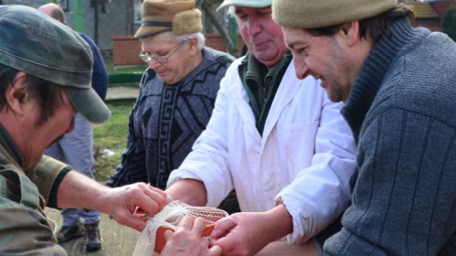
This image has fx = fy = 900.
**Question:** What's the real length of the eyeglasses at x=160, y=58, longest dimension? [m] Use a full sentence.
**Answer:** The physical length of the eyeglasses at x=160, y=58 comes to roughly 0.152 m.

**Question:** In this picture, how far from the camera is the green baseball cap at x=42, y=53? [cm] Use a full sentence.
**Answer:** The green baseball cap at x=42, y=53 lies at roughly 161.8 cm from the camera.

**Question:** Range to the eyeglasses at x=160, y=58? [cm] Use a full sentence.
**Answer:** Seen from the camera, the eyeglasses at x=160, y=58 lies at a depth of 280.3 cm.

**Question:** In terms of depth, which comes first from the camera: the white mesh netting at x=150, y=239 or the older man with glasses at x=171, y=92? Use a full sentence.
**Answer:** Of the white mesh netting at x=150, y=239 and the older man with glasses at x=171, y=92, the shallower in depth is the white mesh netting.

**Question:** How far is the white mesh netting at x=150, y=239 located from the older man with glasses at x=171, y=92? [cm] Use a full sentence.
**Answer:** The segment joining the white mesh netting at x=150, y=239 and the older man with glasses at x=171, y=92 has a length of 106.2 cm.

